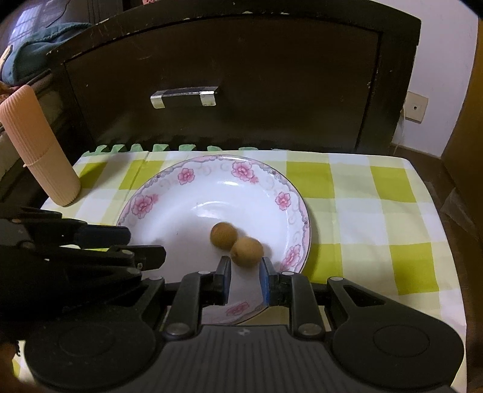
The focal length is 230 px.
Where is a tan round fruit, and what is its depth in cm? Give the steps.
Pixel: (223, 235)
Opposite edges: (216, 246), (230, 224)
Size in pixels = √((230 − 216)² + (246 − 224)²) = 26 px
Physical size ≈ 2.4 cm
Distance from the camera = focal length × physical size / size in pixels = 230 × 2.4 / 26 = 21.2 cm
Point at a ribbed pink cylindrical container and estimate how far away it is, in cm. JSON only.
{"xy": [57, 173], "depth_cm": 22.7}
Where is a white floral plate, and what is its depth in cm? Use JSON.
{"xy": [177, 208], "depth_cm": 23.8}
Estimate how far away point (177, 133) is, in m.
0.309
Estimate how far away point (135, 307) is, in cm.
6.3
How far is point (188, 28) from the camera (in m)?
0.188
